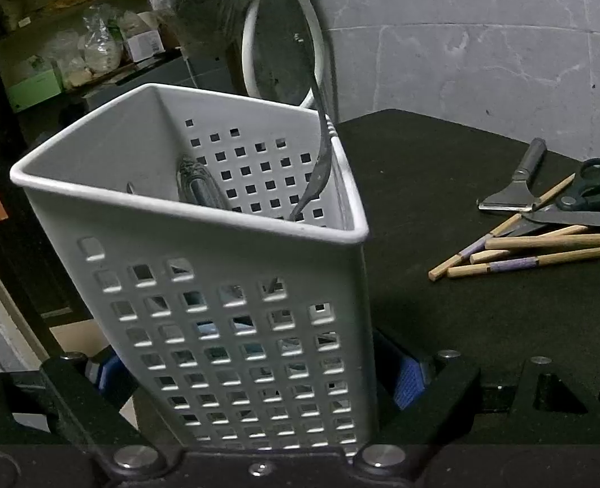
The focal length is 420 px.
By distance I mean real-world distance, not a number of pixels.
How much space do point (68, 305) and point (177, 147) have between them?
5.541ft

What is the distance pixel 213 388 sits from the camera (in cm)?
12.3

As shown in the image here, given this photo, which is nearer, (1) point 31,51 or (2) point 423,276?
(2) point 423,276

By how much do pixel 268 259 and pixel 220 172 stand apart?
11.4 centimetres

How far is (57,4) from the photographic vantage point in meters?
1.480

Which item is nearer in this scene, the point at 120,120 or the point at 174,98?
the point at 120,120

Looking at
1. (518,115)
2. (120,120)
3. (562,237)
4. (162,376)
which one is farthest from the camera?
(518,115)

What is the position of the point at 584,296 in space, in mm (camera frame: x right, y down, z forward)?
(190, 35, 236)

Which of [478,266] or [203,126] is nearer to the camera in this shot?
[203,126]

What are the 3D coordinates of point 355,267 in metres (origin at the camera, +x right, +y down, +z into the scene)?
(0.013, 0.005, 0.097)

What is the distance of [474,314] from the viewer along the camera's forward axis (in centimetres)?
25.2

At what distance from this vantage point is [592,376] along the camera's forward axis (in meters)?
0.184

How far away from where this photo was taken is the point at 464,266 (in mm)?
287

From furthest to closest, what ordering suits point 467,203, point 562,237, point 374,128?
point 374,128 > point 467,203 > point 562,237

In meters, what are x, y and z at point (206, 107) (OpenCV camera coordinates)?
(-0.042, -0.063, 0.186)

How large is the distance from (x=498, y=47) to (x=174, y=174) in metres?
0.436

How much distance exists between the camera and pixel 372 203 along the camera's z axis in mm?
410

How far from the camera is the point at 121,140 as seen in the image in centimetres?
14.9

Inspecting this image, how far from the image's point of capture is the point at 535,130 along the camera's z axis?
0.442m

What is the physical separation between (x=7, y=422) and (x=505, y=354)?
235 mm

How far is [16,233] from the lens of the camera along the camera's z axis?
1.391 metres

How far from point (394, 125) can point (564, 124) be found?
0.268m

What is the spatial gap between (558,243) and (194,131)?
0.883 feet
